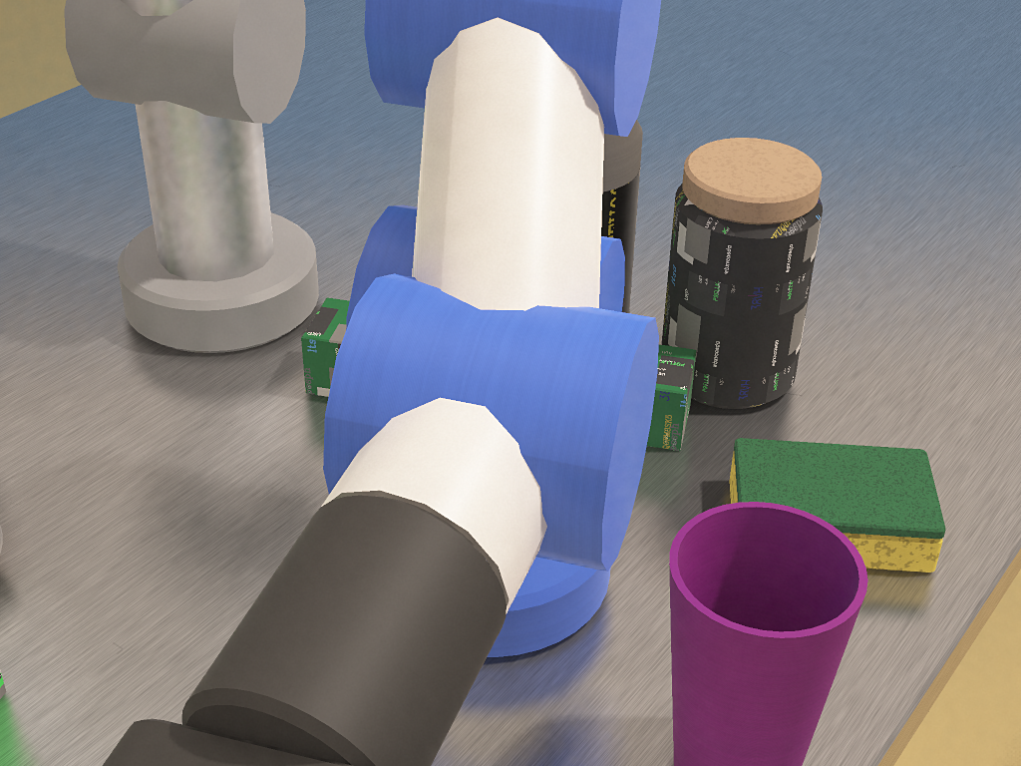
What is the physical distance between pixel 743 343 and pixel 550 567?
18.6 centimetres

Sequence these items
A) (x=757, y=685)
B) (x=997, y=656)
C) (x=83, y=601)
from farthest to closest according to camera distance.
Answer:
(x=997, y=656) → (x=83, y=601) → (x=757, y=685)

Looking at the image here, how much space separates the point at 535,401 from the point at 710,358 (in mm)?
321

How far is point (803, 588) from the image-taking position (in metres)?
0.544

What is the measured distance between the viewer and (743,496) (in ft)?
2.182

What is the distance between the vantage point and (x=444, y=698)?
392mm

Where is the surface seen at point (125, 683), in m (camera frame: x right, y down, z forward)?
(-0.163, 0.127, 0.603)

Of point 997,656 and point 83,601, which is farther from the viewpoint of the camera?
point 997,656

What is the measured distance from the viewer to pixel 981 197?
96.3 centimetres

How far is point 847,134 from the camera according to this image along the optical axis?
103.9 centimetres

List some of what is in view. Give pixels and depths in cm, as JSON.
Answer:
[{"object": "jar", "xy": [742, 267], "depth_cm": 70.8}, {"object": "cup", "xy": [750, 670], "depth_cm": 49.5}]

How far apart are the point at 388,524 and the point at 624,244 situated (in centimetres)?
38.2

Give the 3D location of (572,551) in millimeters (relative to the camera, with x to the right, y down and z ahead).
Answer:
(20, 54, 454)

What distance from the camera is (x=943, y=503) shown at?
2.316 feet

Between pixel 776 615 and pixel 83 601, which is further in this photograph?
pixel 83 601

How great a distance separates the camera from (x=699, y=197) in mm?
705

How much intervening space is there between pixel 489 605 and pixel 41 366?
1.506 feet

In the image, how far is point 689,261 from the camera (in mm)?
723
